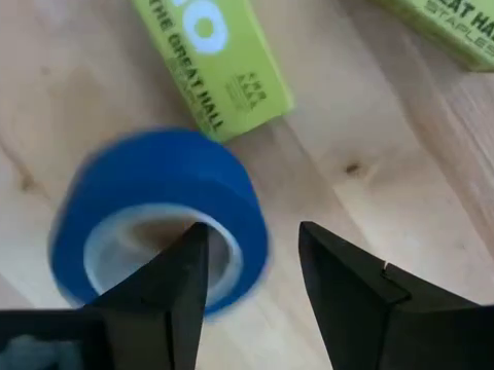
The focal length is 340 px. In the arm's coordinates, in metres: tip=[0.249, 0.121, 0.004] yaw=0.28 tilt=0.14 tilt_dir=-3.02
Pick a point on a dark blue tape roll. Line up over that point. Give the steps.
Dark blue tape roll: at (168, 165)
Going straight down, the gripper lands at: (262, 241)
Offset right in the picture ≈ -0.025 m
Offset up in the picture ≈ 0.028 m
Picture right, in the arm's axes = (cos(yaw), sin(yaw)) = (cos(0.28), sin(0.28)) = (0.961, 0.276)
Picture up, in the arm's axes = (-sin(yaw), cos(yaw)) = (-0.276, 0.961)
Move = offset right * picture right + offset up * picture up = -0.025 * (0.961, 0.276) + 0.028 * (-0.276, 0.961) = (-0.032, 0.020) m
Goal = tip + move = (0.249, 0.121) + (-0.032, 0.020) = (0.217, 0.141) m
Distance to move = sqrt((-0.032)^2 + 0.020^2) = 0.038 m
Lined up before the move (within 0.02 m)? 0.038 >= 0.02, so no
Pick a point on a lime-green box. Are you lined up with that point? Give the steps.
Lime-green box: at (484, 29)
Going straight down, the gripper lands at: (262, 241)
Offset right in the picture ≈ 0.059 m
Offset up in the picture ≈ 0.063 m
Picture right, in the arm's axes = (cos(yaw), sin(yaw)) = (cos(0.28), sin(0.28)) = (0.961, 0.276)
Picture up, in the arm's axes = (-sin(yaw), cos(yaw)) = (-0.276, 0.961)
Move = offset right * picture right + offset up * picture up = 0.059 * (0.961, 0.276) + 0.063 * (-0.276, 0.961) = (0.039, 0.077) m
Goal = tip + move = (0.249, 0.121) + (0.039, 0.077) = (0.288, 0.198) m
Distance to move = sqrt(0.039^2 + 0.077^2) = 0.086 m
Lined up (within 0.02 m)? 0.086 >= 0.02, so no
